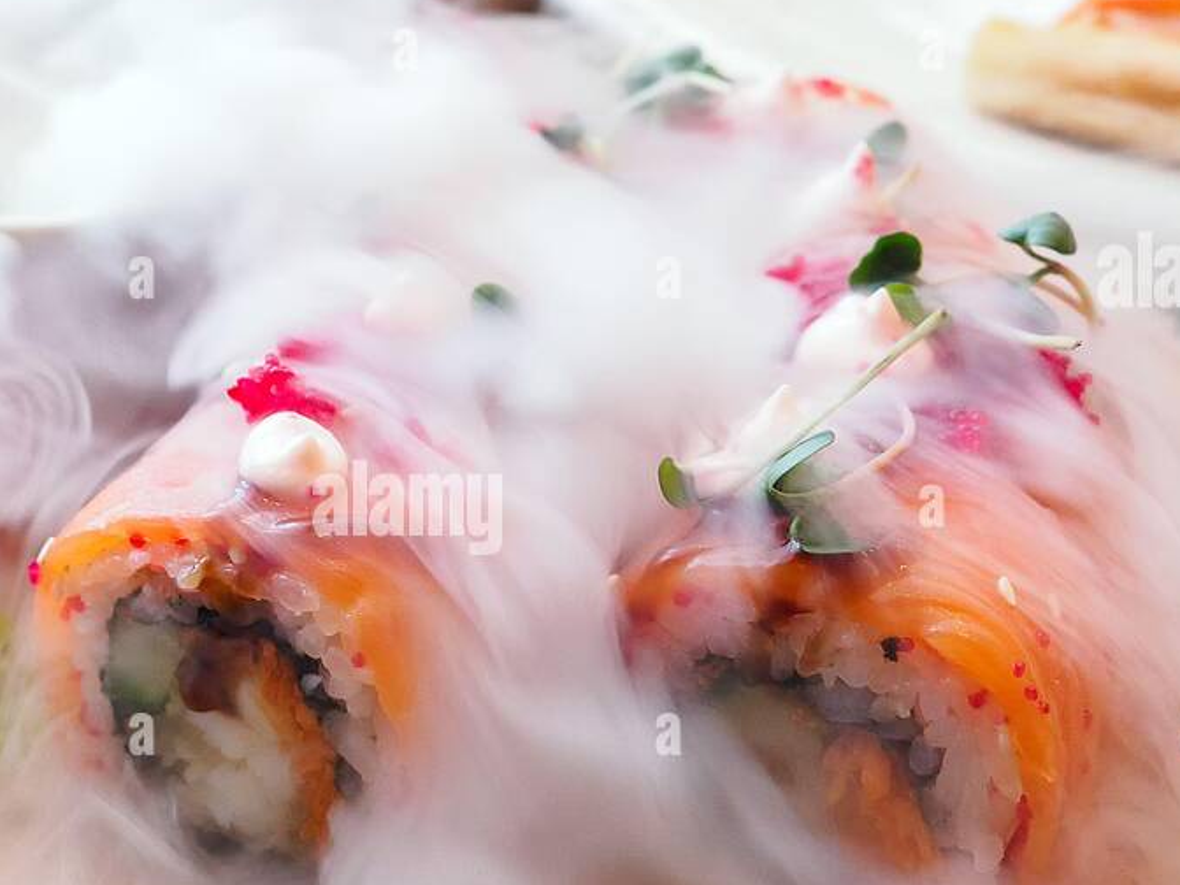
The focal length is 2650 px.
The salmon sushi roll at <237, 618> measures 2 inches across.
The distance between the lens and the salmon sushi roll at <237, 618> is 14 inches.
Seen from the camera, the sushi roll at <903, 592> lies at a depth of 13 inches.
